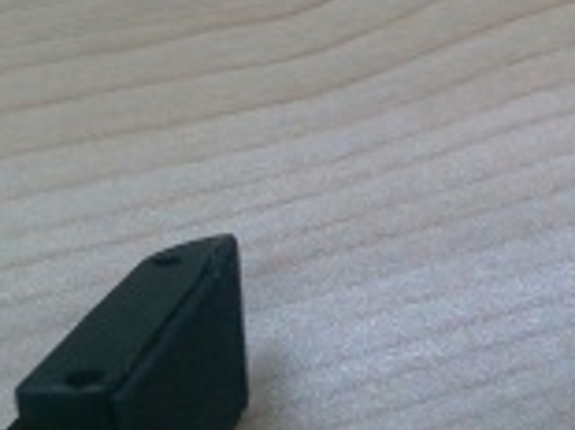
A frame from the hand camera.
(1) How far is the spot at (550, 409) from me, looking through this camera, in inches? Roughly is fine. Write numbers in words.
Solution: four inches
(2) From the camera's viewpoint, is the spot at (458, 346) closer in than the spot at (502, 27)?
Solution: yes
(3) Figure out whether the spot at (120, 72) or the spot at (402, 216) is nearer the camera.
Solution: the spot at (402, 216)
